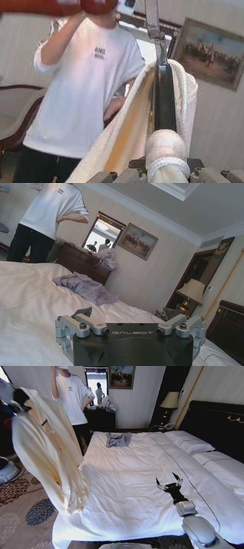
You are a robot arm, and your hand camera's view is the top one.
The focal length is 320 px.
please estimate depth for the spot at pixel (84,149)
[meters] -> Approximately 1.41 metres.
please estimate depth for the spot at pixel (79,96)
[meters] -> Approximately 1.38 metres.
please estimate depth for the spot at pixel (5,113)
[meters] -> Approximately 3.47 metres.
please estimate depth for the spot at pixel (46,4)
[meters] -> Approximately 0.28 metres.
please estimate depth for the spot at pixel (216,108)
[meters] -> Approximately 3.53 metres.
